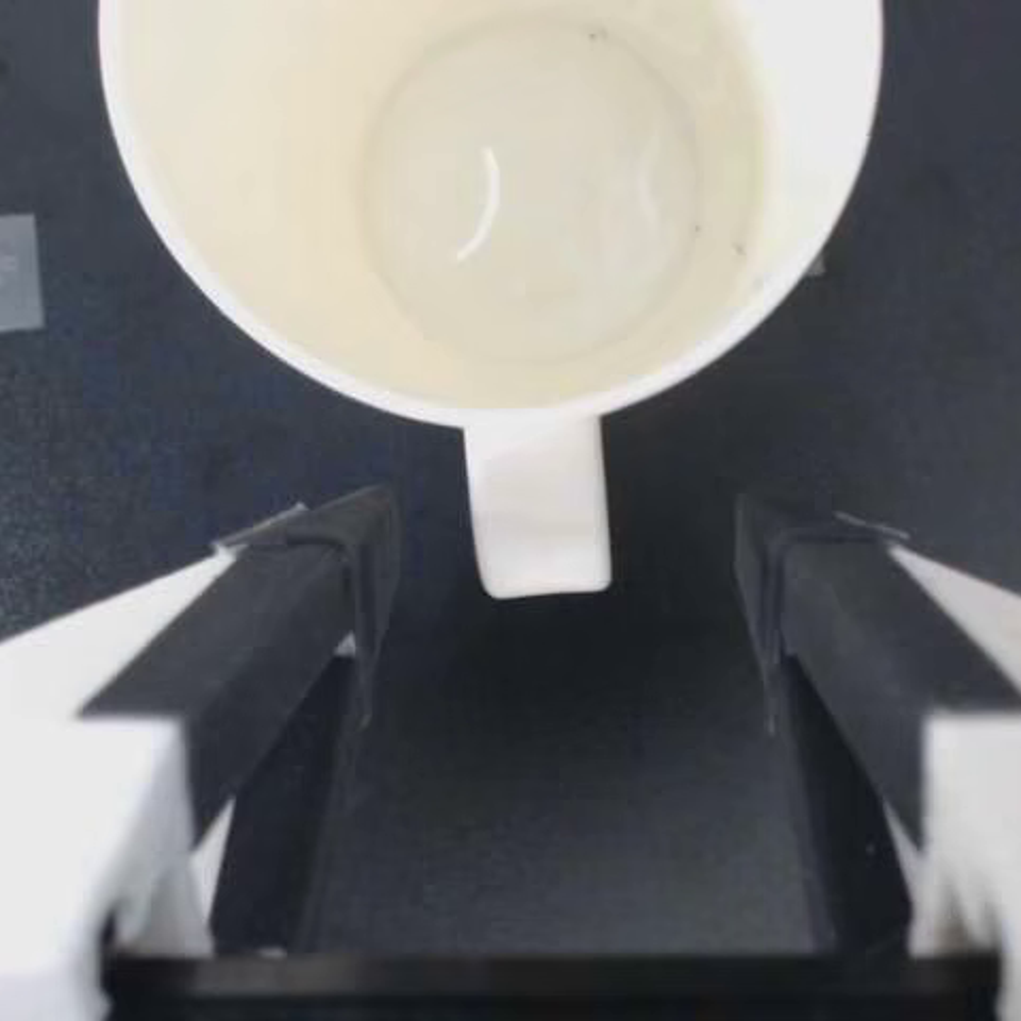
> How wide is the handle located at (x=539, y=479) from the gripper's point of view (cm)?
About 1.5 cm
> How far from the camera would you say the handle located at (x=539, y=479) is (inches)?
About 5.9 in
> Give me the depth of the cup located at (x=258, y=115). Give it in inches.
About 6.8 in
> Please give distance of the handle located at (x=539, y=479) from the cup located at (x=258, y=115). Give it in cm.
About 6.3 cm
